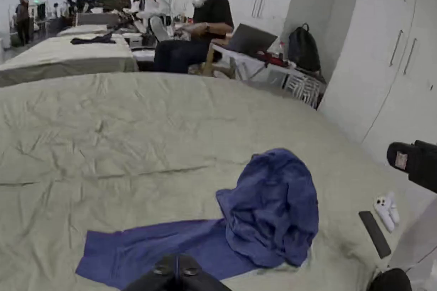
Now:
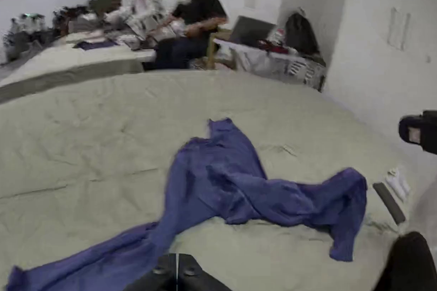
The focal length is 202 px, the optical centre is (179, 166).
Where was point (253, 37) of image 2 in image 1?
[253, 46]
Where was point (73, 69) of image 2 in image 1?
[69, 61]
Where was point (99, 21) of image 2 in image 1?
[106, 16]
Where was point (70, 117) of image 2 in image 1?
[51, 111]
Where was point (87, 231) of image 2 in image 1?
[43, 232]
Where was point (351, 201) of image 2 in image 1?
moved
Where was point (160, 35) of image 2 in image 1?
[164, 36]
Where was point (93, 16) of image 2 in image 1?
[101, 10]
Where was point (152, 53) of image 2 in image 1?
[152, 53]
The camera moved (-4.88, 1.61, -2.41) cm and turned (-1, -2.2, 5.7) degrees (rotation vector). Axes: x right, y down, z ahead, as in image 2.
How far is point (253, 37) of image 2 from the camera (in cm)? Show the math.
Match in image 1: (253, 46)
Lens distortion: too large to triangulate
Depth ≈ 113.1 cm
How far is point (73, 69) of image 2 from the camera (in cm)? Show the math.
Match in image 1: (69, 61)
Lens distortion: too large to triangulate
Depth ≈ 114.3 cm
